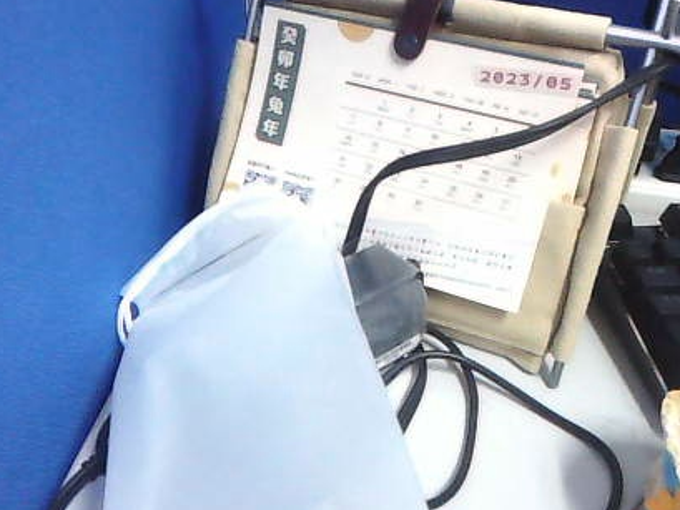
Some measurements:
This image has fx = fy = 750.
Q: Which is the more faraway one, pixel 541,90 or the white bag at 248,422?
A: pixel 541,90
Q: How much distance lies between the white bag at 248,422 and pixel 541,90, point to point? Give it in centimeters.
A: 18.9
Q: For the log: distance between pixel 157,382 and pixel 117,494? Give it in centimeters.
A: 5.0
